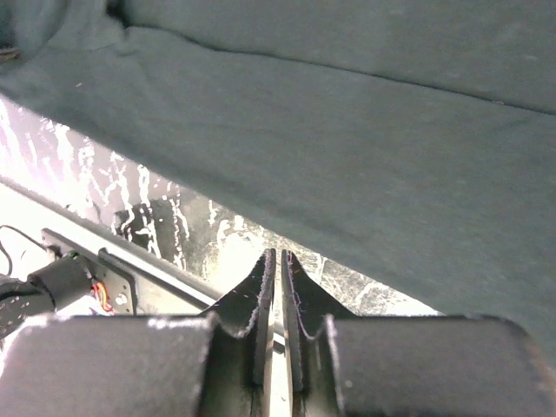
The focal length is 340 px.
Find the distance between the spot at 89,149 and the camera. No need to be exact. Tell me briefly. About 0.39m.
please estimate depth for the spot at 89,127
No need to be exact. Tell me briefly. Looks like 0.37m.
What is the true 3D distance from the spot at 490,392 to the spot at 89,127? No need to be exact. Tell me briefly. My estimate is 0.42m.
What's the depth of the spot at 490,392 in this frame? No need to be exact. Tell me briefly. The spot at 490,392 sits about 0.03m away.
Tell me how far into the scene the spot at 281,127 sits, measured from the camera. No need to be exact. Tell me briefly. About 0.25m from the camera.
Tell me: the spot at 382,277 or the spot at 91,155, which is nearer the camera? Tell me briefly. Looks like the spot at 382,277.
